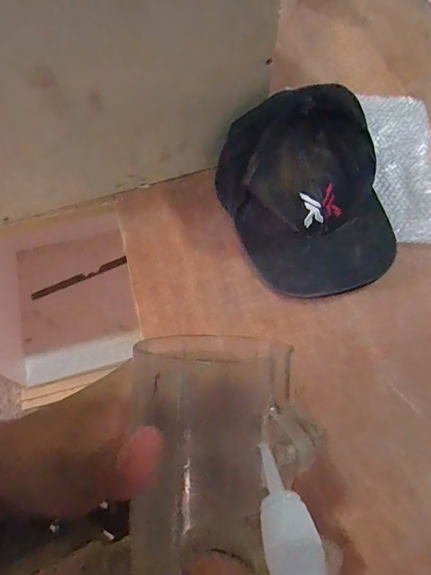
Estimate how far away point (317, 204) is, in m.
0.396
